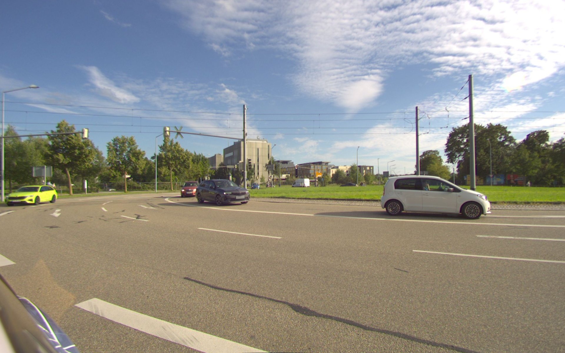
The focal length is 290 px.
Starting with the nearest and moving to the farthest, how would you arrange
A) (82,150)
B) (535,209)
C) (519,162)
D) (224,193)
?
(535,209)
(224,193)
(82,150)
(519,162)

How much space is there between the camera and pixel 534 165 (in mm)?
57240

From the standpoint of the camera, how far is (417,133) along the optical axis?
100ft

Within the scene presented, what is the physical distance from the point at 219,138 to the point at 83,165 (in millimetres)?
23298

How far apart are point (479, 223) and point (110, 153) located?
49.6 m

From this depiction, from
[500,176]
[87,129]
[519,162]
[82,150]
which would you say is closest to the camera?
[87,129]

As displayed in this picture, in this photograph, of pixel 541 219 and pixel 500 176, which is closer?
pixel 541 219

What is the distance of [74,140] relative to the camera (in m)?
36.2

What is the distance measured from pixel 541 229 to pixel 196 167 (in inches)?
3037

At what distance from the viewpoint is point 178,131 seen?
91.5 ft

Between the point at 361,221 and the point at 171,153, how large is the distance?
53.2 meters

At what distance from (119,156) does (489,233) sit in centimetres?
5183

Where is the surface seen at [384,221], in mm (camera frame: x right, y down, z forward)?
(3353, 1424, 9259)

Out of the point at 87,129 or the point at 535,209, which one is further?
the point at 87,129

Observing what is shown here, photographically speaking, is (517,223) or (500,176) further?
(500,176)

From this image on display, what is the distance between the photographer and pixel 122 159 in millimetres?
45911

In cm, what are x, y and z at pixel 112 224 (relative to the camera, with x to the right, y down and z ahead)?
(-569, 165, 1011)

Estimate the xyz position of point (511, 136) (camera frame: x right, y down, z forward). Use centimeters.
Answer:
(5958, -956, 7499)

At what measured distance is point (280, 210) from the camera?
13324 mm

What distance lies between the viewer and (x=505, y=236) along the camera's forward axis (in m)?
6.91

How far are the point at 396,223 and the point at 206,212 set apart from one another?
831 cm

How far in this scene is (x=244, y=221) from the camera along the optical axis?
393 inches

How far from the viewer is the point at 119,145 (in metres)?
46.6
